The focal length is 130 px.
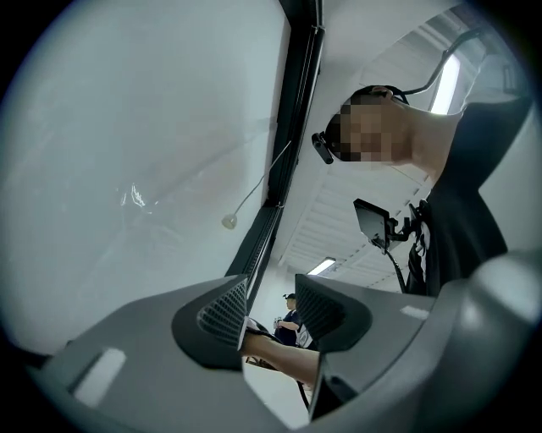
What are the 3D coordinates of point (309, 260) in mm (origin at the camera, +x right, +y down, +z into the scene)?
(1082, 1277, 3437)

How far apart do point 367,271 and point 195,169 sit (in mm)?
4336

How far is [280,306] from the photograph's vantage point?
3464mm

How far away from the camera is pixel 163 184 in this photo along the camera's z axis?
123 mm

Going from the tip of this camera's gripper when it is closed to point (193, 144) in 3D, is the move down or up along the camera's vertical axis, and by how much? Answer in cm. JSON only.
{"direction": "up", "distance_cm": 15.0}

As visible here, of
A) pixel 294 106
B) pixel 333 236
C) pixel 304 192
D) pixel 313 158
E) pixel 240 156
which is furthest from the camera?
pixel 333 236

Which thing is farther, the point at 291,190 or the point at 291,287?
the point at 291,287

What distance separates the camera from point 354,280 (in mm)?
3574

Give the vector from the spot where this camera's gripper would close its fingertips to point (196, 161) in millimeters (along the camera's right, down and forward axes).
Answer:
(-116, -132, 52)

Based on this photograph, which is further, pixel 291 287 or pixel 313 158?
pixel 291 287

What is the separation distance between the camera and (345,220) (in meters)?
2.050

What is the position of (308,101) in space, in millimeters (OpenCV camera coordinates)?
(132, -405, 353)

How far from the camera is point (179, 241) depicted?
17.7 centimetres

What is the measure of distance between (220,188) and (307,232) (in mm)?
2531

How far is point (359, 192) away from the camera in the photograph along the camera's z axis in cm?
160.1

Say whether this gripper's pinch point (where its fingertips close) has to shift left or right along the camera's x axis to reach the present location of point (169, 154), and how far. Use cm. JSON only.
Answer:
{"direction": "left", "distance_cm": 12.4}

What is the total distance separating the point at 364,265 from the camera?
2.817 meters

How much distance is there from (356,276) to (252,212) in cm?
434.5

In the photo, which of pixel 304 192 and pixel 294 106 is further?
pixel 304 192

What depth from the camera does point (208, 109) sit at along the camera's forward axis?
0.450 feet

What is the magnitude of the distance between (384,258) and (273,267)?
3245 millimetres

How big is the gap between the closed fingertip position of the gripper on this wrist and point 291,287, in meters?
4.506

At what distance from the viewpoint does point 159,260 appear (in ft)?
0.467

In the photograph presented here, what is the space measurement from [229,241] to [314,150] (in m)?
1.354

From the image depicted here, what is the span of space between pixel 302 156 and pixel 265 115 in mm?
1182

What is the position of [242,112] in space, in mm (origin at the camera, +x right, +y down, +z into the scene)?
(-58, -210, 214)

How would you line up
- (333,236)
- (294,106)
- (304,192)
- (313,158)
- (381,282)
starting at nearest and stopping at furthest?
(294,106) < (313,158) < (304,192) < (333,236) < (381,282)
